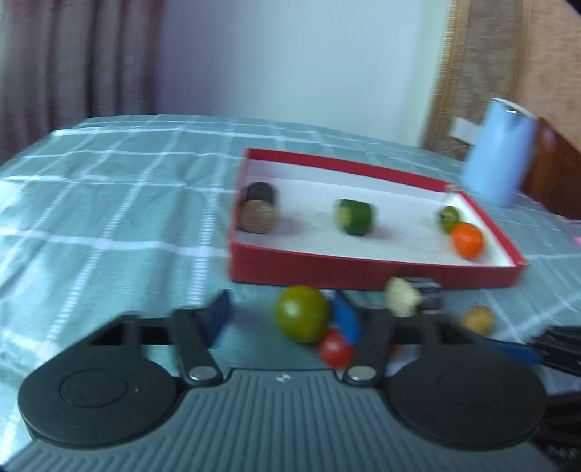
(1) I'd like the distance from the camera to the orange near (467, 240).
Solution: approximately 24.3 centimetres
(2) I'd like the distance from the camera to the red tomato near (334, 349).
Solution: approximately 13.1 centimetres
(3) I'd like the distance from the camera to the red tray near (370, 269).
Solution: approximately 17.7 centimetres
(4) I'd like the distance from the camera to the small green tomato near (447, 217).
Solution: approximately 27.8 centimetres
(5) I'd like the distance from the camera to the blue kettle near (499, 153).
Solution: approximately 42.7 centimetres
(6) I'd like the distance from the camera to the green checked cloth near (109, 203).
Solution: approximately 23.1 centimetres
